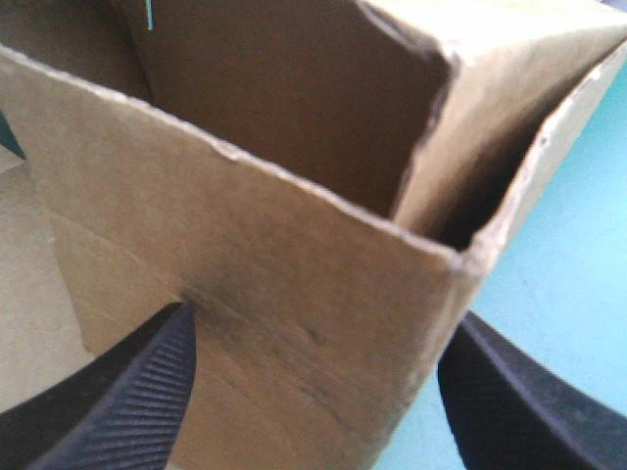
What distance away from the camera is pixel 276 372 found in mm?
121

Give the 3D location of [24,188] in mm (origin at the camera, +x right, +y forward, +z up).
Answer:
(-183, 310, 15)

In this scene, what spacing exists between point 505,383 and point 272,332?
5.0 cm

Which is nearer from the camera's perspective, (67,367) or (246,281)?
(246,281)

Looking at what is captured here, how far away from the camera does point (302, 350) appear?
109 mm

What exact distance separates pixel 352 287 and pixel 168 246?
0.05 meters

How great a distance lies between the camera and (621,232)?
1.034ft

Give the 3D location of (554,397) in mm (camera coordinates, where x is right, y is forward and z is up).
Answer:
(40, 80, -30)

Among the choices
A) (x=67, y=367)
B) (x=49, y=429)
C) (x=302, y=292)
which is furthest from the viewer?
(x=67, y=367)

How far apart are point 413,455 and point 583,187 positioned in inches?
8.78

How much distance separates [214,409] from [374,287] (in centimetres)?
9.3

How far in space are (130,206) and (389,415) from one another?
77 mm

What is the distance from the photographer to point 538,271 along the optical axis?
0.29 metres

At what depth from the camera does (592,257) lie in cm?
30.2

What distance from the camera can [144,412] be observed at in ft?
0.30

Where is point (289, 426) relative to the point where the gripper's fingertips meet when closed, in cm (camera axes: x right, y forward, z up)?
(-0.8, 1.0, -2.6)

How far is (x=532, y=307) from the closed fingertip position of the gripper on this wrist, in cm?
20.0

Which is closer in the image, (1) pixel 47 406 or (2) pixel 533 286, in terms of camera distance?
(1) pixel 47 406

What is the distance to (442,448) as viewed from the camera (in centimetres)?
22.8

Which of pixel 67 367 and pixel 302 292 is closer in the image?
pixel 302 292

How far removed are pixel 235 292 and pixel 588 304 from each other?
9.71 inches

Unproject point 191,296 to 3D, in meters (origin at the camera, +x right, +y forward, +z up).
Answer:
(-0.031, 0.124, -0.022)

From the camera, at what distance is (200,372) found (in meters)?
0.14

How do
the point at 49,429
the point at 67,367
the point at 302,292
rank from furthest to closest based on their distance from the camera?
1. the point at 67,367
2. the point at 302,292
3. the point at 49,429

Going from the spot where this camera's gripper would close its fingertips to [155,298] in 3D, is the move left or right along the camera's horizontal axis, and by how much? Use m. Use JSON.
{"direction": "left", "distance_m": 0.046}

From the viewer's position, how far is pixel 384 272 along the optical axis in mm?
83

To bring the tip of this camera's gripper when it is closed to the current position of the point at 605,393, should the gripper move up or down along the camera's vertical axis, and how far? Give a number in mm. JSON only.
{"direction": "down", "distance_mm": 60}
